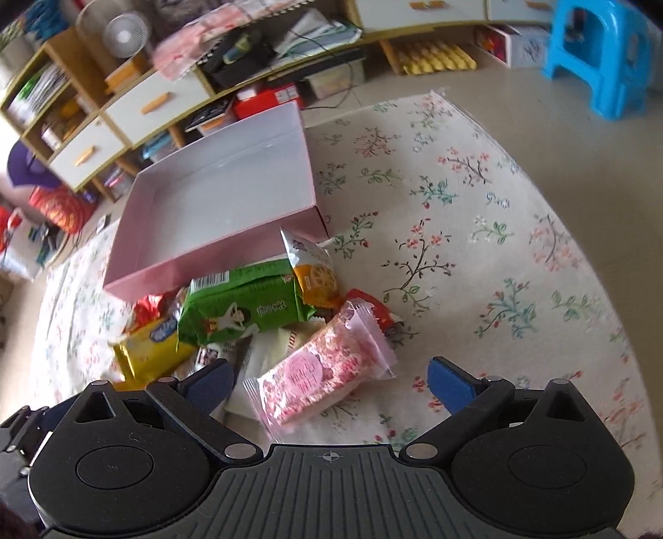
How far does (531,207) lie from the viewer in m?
0.222

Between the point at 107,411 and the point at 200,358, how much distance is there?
6.24 inches

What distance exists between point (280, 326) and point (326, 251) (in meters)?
0.080

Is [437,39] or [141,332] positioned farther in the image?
[437,39]

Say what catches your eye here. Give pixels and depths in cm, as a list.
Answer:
- floral cloth [477, 216]: 23.9 cm
- green packet [245, 305]: 20.4 cm
- pink speckled packet [323, 369]: 16.9 cm
- empty pink box [216, 199]: 34.2 cm
- yellow packet [153, 346]: 22.7 cm

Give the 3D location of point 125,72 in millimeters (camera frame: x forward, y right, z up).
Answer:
(656, -679, 700)

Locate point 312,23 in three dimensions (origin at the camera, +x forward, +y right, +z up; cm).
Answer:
(71.6, -6.4, 83.6)

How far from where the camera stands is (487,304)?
20.3 centimetres

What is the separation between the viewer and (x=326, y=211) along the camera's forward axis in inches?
11.28

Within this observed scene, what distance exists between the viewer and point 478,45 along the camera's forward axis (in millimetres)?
927

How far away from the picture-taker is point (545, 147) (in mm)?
637

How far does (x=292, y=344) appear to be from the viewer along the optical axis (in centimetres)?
22.0

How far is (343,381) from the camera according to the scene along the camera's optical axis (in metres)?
0.163

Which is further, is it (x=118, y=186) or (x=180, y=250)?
(x=118, y=186)

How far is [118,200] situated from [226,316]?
1.334 meters

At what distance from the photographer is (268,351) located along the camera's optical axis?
0.731 ft

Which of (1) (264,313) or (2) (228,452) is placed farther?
(1) (264,313)

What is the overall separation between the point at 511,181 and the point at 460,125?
0.103 metres
